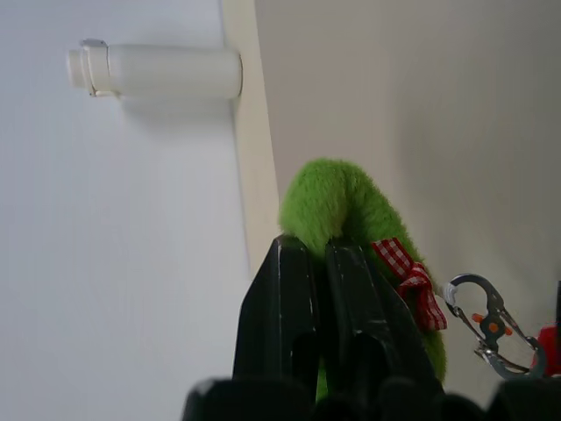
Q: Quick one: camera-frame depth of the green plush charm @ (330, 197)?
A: 9.3 cm
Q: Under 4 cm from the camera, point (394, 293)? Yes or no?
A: No
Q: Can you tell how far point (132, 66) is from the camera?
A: 45.1 cm
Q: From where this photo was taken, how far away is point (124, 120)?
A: 58.9 cm
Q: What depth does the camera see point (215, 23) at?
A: 61.2 cm
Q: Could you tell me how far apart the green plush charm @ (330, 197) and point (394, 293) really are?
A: 3.2 cm
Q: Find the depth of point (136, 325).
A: 59.1 cm
